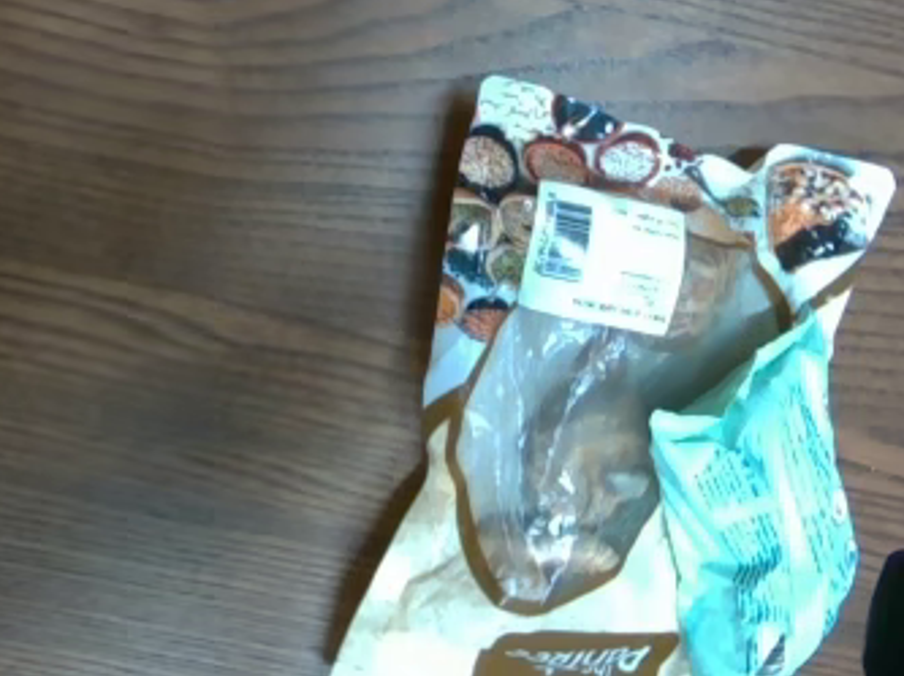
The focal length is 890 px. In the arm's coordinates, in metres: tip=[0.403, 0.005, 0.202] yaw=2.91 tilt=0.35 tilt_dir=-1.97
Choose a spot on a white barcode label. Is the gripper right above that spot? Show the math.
White barcode label: pixel (601, 275)
Going straight down, the gripper lands at: (353, 319)
Error right in the image ≈ 0.077 m
Error up in the image ≈ 0.019 m
Image right, in the arm's axes = (cos(yaw), sin(yaw)) = (cos(2.91), sin(2.91)) = (-0.973, 0.230)
Image up, in the arm's axes = (-sin(yaw), cos(yaw)) = (-0.230, -0.973)
Move = error right · image right + error up · image up = 0.077 · (-0.973, 0.230) + 0.019 · (-0.230, -0.973) = (-0.079, -0.001) m
Goal = tip + move = (0.403, 0.005) + (-0.079, -0.001) = (0.324, 0.004) m
Distance to move = √((-0.079)² + (-0.001)²) = 0.079 m
Lined up (within 0.02 m)? 0.079 ≥ 0.02, so no
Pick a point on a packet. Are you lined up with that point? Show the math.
Packet: pixel (571, 628)
Going straight down, the gripper lands at: (353, 319)
Error right in the image ≈ 0.073 m
Error up in the image ≈ -0.102 m
Image right, in the arm's axes = (cos(yaw), sin(yaw)) = (cos(2.91), sin(2.91)) = (-0.973, 0.230)
Image up, in the arm's axes = (-sin(yaw), cos(yaw)) = (-0.230, -0.973)
Move = error right · image right + error up · image up = 0.073 · (-0.973, 0.230) + (-0.102) · (-0.230, -0.973) = (-0.048, 0.116) m
Goal = tip + move = (0.403, 0.005) + (-0.048, 0.116) = (0.355, 0.121) m
Distance to move = √((-0.048)² + 0.116²) = 0.126 m
Lined up (within 0.02 m)? 0.126 ≥ 0.02, so no
